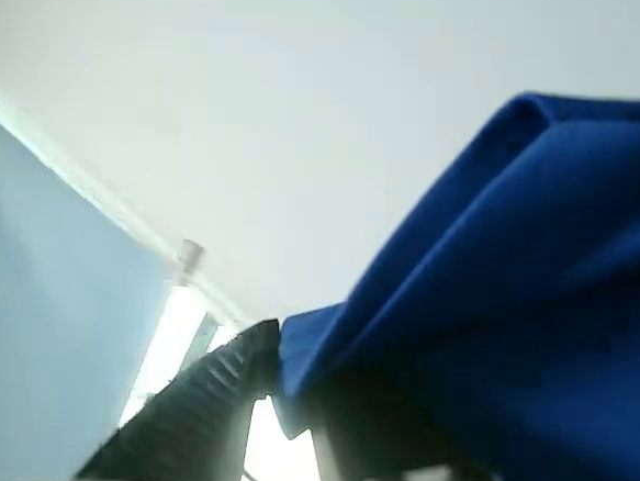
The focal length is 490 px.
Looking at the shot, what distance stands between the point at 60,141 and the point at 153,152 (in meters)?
0.203

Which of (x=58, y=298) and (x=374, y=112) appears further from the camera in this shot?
(x=58, y=298)

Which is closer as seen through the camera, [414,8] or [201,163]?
[414,8]

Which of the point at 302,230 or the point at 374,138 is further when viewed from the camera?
the point at 302,230

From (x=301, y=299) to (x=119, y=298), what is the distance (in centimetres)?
35.6

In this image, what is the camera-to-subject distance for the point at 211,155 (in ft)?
2.292

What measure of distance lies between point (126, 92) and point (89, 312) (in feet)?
1.280

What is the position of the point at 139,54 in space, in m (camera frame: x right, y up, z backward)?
(-0.263, 0.271, -0.724)

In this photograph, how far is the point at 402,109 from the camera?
1.886ft

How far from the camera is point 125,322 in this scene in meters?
0.841

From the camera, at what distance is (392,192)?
1.951 ft

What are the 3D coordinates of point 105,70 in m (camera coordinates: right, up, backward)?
(-0.328, 0.259, -0.759)

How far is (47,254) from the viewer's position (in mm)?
882

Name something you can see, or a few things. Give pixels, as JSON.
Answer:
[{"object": "blue shirt", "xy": [511, 302]}]

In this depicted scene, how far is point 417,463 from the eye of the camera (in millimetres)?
84

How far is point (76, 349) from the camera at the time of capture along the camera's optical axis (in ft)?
2.971

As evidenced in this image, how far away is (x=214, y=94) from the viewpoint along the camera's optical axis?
680 mm

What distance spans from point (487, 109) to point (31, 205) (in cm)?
77.3
